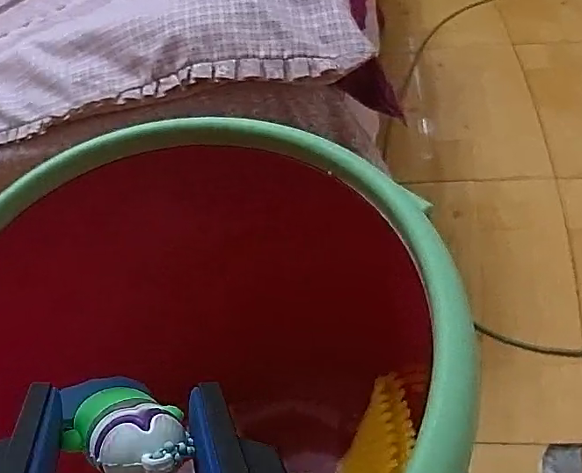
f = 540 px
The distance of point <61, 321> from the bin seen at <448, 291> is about eight inches.
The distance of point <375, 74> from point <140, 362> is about sixteen inches.
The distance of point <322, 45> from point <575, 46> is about forty inches.
